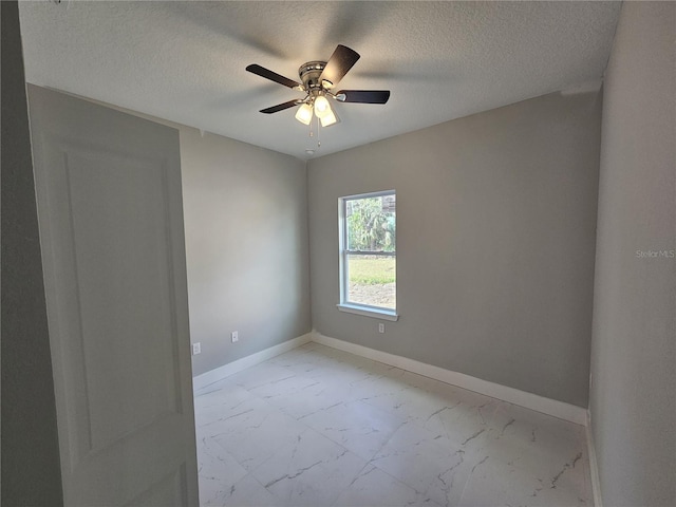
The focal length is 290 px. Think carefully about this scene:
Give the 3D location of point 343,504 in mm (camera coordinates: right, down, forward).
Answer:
(32, 1369, 1587)

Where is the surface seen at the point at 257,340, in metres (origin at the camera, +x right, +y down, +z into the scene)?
(-0.94, 1.01, 3.37)

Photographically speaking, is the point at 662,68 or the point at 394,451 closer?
the point at 662,68

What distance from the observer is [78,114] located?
83 centimetres

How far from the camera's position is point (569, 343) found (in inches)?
86.8

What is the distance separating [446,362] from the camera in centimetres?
285

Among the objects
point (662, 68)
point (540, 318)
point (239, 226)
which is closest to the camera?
point (662, 68)

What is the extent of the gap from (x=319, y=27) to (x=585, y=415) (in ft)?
10.2

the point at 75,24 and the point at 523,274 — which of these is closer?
the point at 75,24

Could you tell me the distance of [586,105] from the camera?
2.06 meters

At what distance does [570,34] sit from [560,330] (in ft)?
6.37

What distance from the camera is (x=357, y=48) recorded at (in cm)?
164

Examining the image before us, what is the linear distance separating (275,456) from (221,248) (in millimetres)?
1953

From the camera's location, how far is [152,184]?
101 centimetres

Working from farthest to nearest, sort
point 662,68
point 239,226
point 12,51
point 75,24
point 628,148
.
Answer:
1. point 239,226
2. point 75,24
3. point 628,148
4. point 662,68
5. point 12,51

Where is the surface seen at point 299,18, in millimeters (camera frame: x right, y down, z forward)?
(-187, -1137, 1407)

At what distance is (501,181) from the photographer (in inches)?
96.4

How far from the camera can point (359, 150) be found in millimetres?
3350

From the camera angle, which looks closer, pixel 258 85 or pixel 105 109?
pixel 105 109

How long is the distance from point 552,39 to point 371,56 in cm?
97

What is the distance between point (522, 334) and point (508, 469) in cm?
102

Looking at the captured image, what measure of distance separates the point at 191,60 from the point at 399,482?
2.77 meters

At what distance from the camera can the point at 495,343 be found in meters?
2.55
